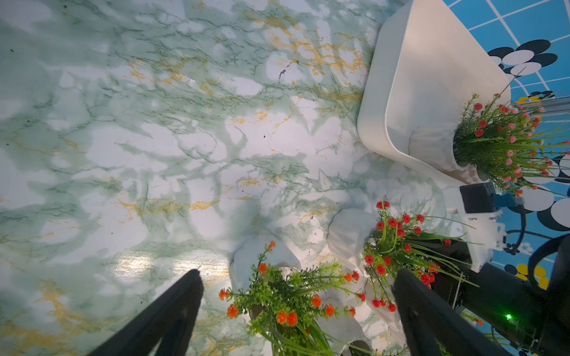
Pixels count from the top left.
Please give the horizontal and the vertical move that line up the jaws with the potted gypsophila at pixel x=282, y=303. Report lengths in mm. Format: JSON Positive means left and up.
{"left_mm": 10, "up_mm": -86}
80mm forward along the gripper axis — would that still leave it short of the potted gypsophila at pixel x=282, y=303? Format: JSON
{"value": false}
